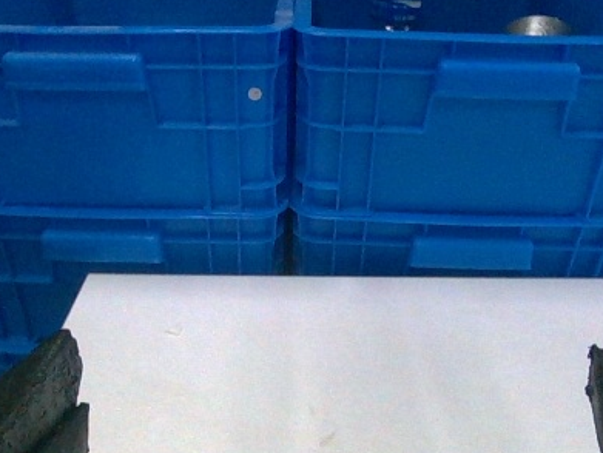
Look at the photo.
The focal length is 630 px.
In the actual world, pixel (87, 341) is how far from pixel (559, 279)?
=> Approximately 396 millimetres.
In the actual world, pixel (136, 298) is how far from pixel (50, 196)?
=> Approximately 113 millimetres.
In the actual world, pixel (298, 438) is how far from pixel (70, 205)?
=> Approximately 276 millimetres.
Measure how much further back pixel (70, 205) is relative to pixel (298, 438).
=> Approximately 124 millimetres.
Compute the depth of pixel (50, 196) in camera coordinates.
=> Approximately 519 millimetres.
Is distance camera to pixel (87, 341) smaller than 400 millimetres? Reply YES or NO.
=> NO.
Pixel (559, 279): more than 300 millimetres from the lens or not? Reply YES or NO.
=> YES.
